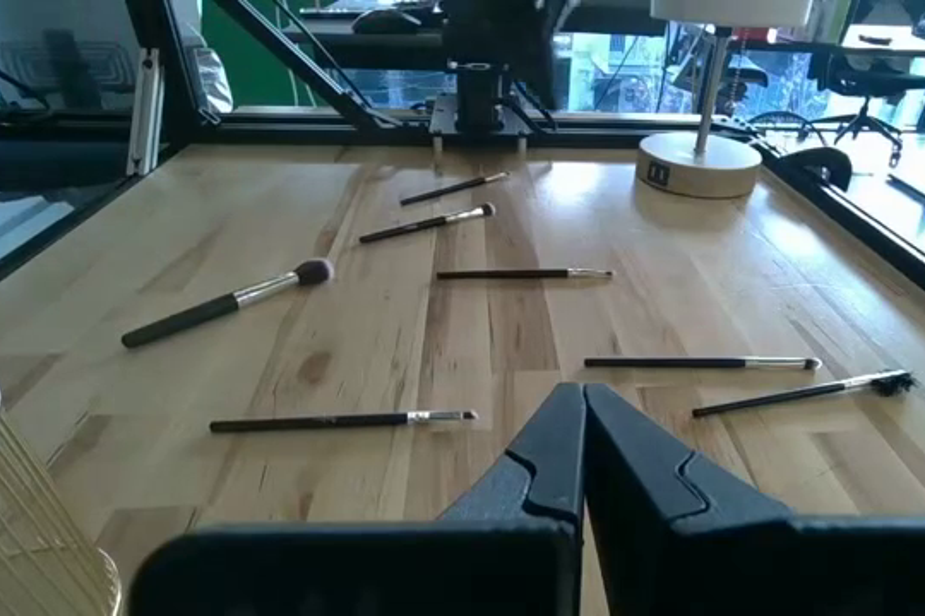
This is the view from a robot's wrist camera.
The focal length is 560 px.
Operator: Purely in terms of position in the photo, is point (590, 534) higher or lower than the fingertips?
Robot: Lower.
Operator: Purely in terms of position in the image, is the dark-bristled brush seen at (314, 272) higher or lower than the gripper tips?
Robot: Higher.
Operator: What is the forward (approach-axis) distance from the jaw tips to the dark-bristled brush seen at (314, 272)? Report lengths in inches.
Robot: Approx. 12.1 in.
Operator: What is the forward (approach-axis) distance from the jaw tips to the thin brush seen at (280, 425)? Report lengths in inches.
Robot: Approx. 6.4 in.
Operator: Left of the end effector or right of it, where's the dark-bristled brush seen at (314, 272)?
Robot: Left.
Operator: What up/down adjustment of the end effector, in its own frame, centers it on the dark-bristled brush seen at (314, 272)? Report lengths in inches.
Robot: Down 2.6 in.
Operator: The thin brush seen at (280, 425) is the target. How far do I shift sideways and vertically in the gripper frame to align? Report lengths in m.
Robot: Left 0.150 m, down 0.109 m.
